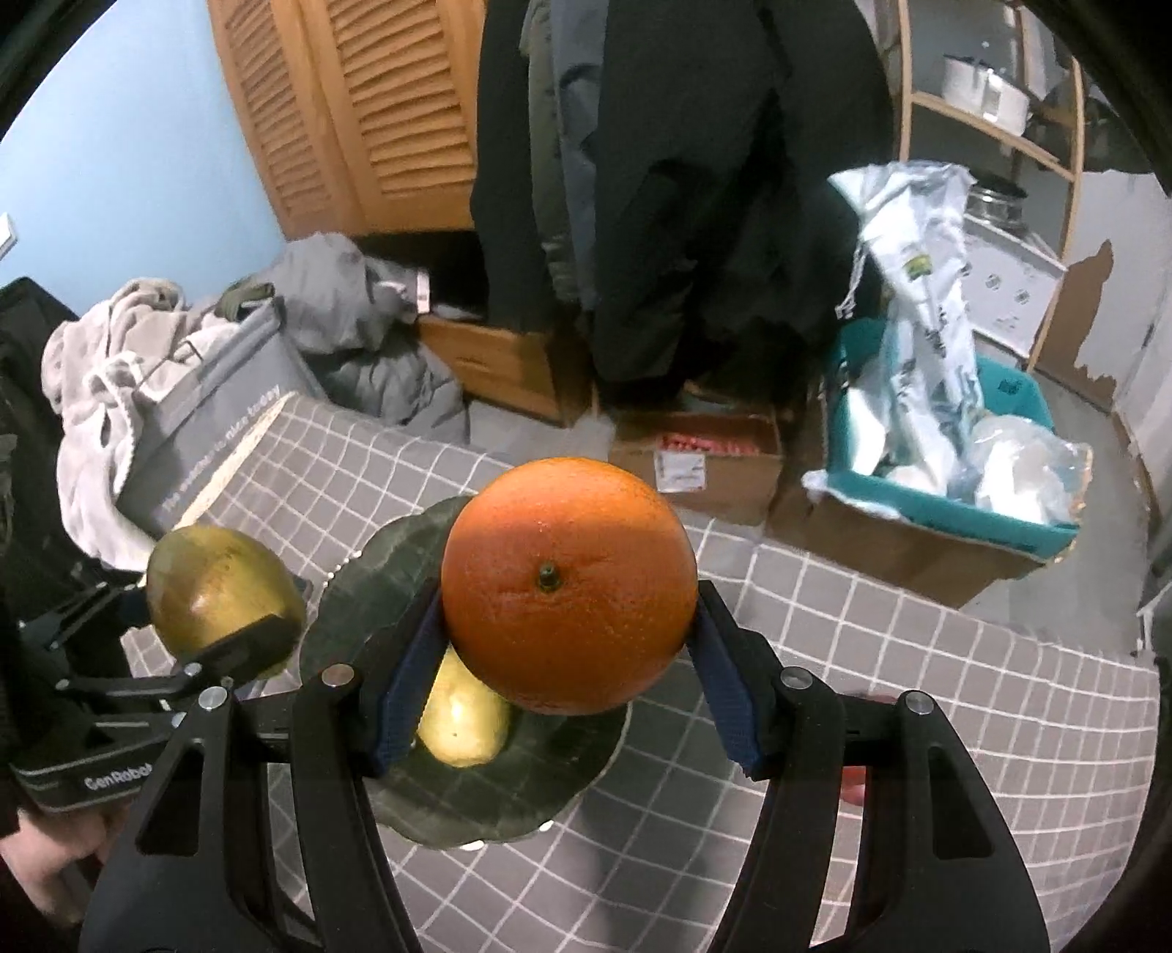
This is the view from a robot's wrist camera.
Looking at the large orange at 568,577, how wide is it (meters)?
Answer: 0.058 meters, roughly.
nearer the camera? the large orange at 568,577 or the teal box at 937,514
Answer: Going with the large orange.
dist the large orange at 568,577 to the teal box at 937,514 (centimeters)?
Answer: It's about 44.4 centimeters.
